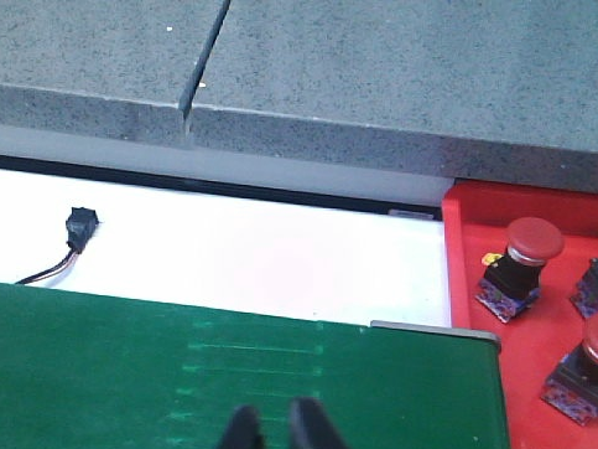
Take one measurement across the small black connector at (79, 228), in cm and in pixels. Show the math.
Physical size ≈ 3.7 cm
Endpoints: (71, 248), (88, 208)
Apparent size = √((88 - 71)² + (248 - 208)²) = 43 px
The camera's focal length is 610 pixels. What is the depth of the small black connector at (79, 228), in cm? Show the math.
Depth = focal length × physical size / apparent size = 610 × 3.7 / 43 = 52.5 cm
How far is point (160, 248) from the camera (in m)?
0.50
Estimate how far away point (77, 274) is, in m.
0.48
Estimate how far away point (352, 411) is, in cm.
33.5
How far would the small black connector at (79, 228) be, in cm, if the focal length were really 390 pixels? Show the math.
Depth = focal length × physical size / apparent size = 390 × 3.7 / 43 = 33.6 cm
